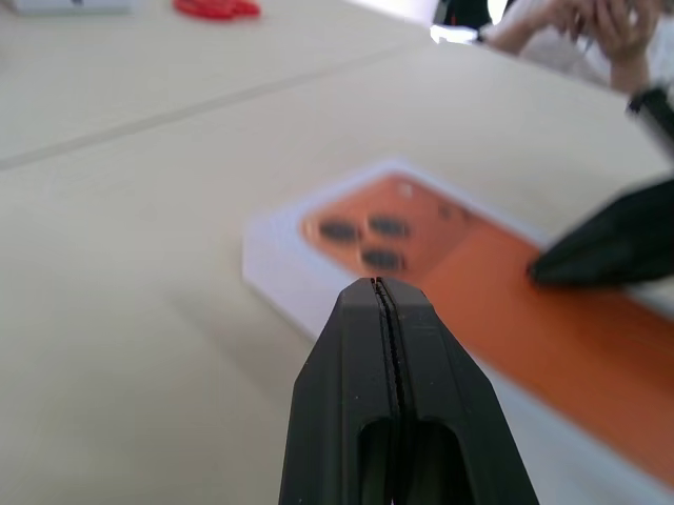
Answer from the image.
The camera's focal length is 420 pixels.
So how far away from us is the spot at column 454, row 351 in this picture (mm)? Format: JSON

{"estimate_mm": 68}

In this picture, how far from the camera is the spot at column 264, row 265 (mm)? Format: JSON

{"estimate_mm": 157}

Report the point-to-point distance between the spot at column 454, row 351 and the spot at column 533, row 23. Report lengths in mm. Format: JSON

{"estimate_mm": 941}

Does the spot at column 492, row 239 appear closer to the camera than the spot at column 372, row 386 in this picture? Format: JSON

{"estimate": false}

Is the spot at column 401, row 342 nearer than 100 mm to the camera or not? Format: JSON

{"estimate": true}

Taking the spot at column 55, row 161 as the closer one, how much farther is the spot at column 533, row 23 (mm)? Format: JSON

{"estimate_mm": 591}

